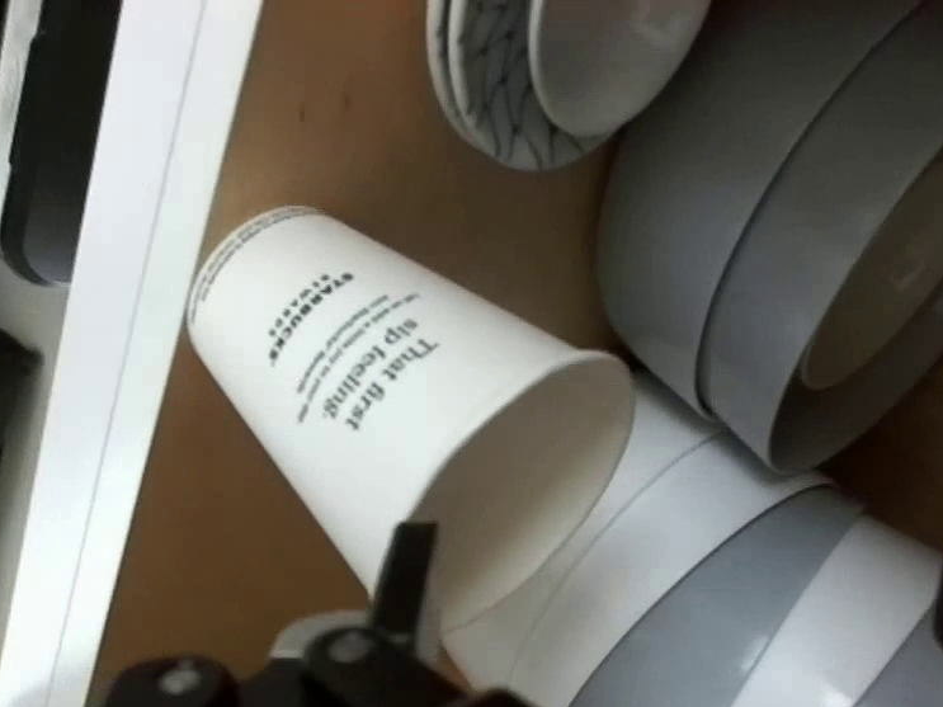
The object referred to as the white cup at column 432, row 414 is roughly 4 in long.
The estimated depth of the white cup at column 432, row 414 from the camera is 7 in.
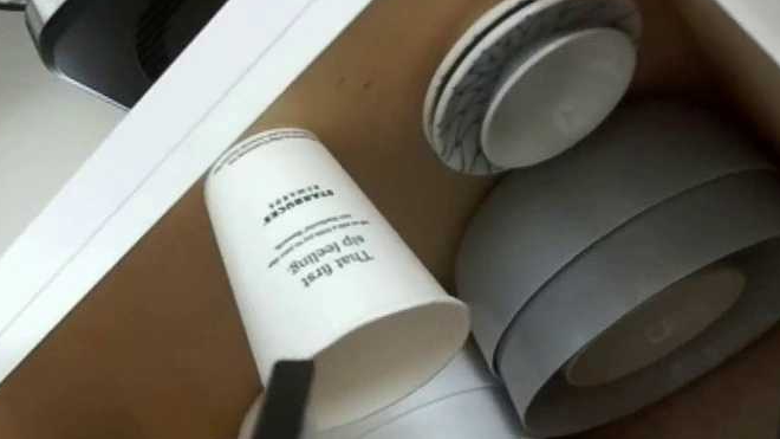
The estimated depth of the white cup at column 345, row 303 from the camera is 11 in.
